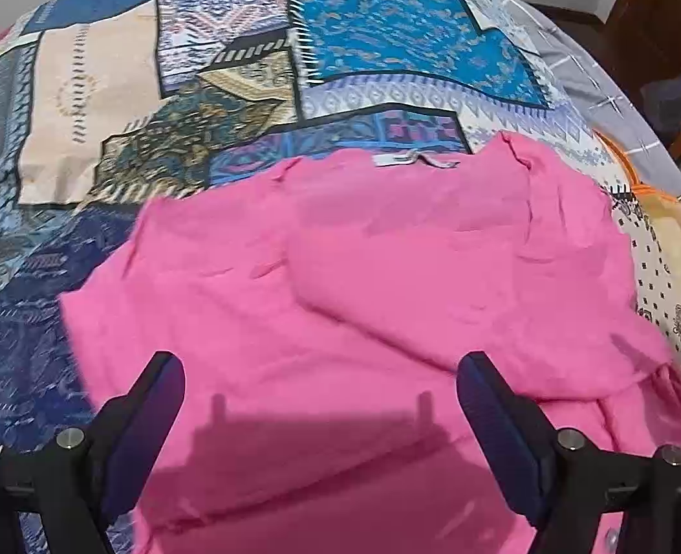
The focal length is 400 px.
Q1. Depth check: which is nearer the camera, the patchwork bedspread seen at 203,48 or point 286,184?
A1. Point 286,184

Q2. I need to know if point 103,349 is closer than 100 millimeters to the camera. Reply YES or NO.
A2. NO

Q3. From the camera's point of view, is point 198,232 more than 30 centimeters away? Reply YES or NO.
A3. NO

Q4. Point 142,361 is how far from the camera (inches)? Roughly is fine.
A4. Roughly 7 inches

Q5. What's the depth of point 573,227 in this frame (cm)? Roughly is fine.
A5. Roughly 25 centimeters

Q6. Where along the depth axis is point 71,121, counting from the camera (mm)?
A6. Roughly 341 millimeters

